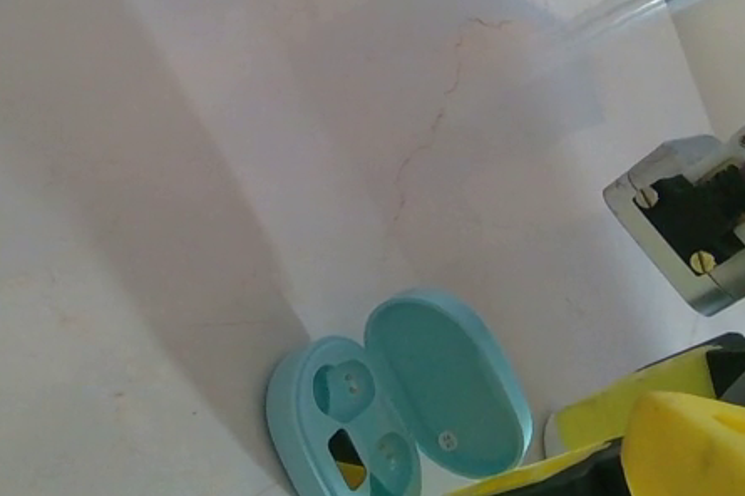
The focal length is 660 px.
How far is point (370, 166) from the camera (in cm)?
25.9
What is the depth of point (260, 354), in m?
0.192
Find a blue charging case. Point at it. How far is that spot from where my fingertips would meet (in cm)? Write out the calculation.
Where the fingertips would meet: pixel (294, 428), depth ≈ 9.4 cm
Blue charging case: pixel (429, 386), depth ≈ 19.4 cm
Forward = object depth − fingertip depth = 19.4 − 9.4 = 10.0 cm
Right of the fingertips ≈ 4.1 cm
Down from the fingertips ≈ 2.5 cm
Straight-line distance = √(forward² + right² + down²) = √(10.0² + 4.1² + 2.5²) = 11.1 cm
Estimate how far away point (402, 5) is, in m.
0.321
